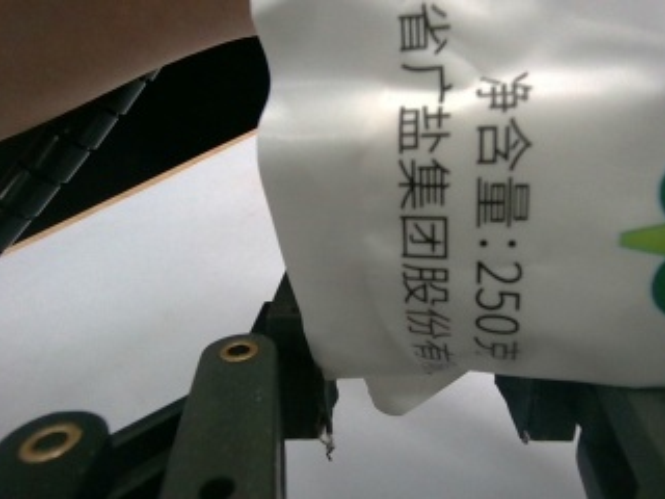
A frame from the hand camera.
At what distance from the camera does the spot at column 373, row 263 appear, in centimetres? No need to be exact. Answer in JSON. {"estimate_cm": 6}
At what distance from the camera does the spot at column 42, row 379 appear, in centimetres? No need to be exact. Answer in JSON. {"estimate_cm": 24}
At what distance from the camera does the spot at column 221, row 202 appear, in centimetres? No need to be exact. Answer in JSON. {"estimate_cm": 35}
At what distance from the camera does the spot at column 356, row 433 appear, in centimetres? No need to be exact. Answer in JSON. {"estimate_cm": 19}
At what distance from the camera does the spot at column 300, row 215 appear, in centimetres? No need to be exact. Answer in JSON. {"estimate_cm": 6}
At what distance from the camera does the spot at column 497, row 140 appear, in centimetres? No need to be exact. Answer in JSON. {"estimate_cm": 5}
